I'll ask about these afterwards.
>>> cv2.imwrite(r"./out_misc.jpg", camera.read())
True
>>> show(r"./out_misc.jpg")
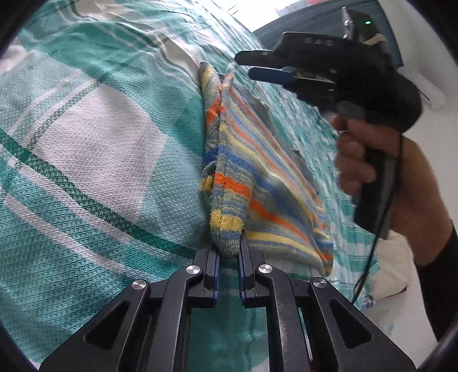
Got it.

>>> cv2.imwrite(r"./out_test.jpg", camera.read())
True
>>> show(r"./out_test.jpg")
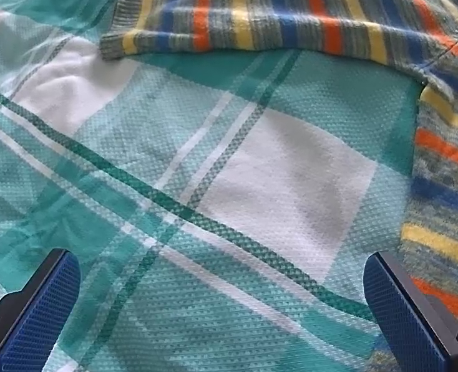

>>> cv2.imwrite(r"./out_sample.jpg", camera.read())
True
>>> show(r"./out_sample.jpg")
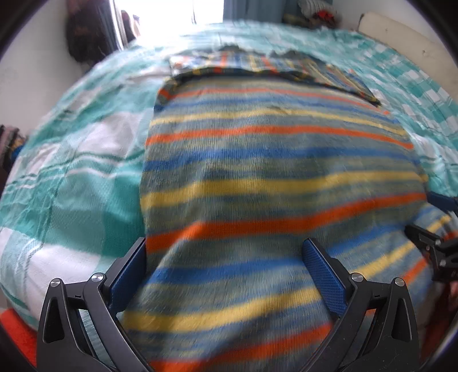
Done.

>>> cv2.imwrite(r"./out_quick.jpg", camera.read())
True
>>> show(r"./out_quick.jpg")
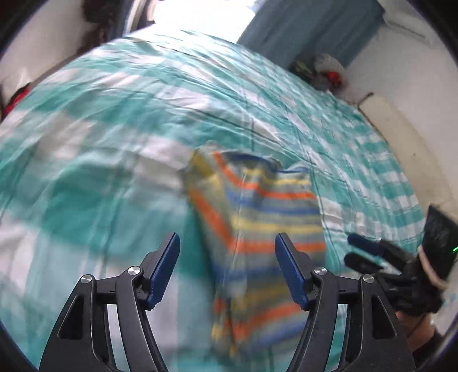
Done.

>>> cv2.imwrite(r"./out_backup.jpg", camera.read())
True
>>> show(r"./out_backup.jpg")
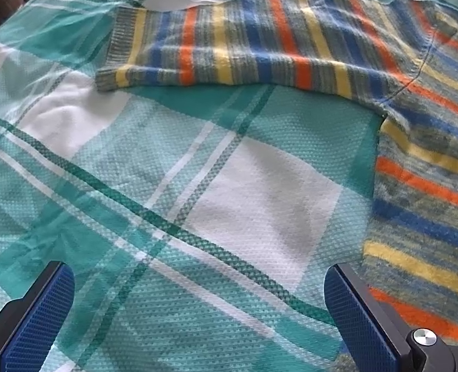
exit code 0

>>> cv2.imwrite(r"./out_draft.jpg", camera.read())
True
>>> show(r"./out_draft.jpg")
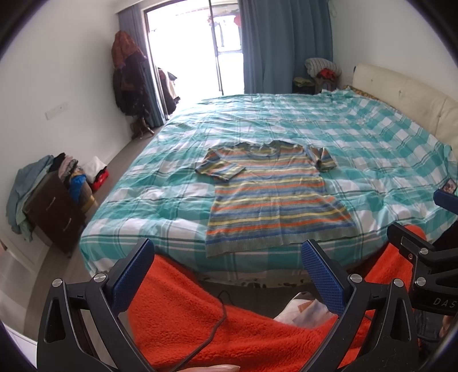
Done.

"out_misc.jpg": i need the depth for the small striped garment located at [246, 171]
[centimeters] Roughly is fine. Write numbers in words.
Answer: Fifteen centimetres.
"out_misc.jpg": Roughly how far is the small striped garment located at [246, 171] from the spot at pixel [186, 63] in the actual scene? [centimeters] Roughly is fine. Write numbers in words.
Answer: Fourteen centimetres.
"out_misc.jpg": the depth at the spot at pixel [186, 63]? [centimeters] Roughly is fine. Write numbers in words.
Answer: Fifteen centimetres.
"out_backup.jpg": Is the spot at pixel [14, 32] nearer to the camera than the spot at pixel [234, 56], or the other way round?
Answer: The spot at pixel [234, 56].
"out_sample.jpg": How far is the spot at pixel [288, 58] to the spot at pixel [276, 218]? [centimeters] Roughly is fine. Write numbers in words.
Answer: Thirty-nine centimetres.
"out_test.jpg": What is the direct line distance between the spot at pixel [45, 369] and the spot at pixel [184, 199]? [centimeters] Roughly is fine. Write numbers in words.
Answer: Eleven centimetres.
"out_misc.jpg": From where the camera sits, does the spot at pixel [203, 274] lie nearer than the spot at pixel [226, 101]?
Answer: Yep.
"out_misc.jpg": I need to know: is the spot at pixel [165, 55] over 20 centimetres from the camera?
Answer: Nope.
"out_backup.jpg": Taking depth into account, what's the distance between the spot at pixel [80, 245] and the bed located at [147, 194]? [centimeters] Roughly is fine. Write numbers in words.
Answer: Five centimetres.
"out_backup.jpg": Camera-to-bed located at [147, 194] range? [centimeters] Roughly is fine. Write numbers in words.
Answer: Twenty centimetres.
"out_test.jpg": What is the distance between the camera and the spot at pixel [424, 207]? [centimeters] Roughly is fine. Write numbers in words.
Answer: Eighteen centimetres.
